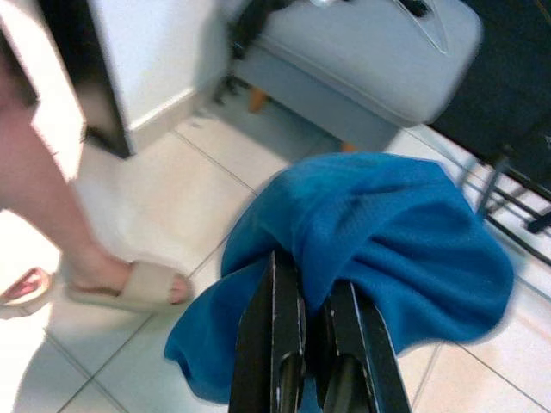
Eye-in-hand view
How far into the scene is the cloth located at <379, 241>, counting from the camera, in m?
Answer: About 0.094 m
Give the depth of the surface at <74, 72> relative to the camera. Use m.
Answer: About 0.758 m
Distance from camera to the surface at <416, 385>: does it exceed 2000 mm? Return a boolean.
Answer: False
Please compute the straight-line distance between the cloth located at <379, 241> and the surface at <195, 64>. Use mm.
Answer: About 918 mm
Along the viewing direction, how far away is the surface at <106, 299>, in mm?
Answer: About 701 mm
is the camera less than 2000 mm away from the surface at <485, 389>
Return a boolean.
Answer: True
